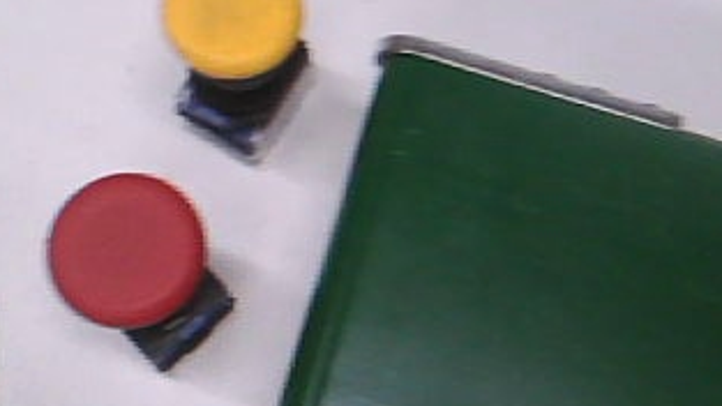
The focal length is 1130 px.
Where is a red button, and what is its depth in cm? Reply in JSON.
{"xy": [130, 234], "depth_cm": 27.4}
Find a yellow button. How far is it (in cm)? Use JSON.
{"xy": [231, 1], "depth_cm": 29.9}
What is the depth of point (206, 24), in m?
0.297
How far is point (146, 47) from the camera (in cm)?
37.0
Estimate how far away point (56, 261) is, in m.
0.272
